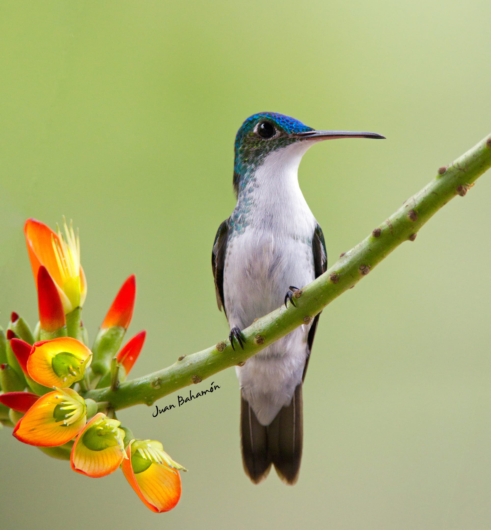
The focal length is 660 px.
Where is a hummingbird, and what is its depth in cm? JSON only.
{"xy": [270, 282], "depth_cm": 14.1}
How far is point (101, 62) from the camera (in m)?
0.208
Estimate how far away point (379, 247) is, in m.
0.099
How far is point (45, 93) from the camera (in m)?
0.193
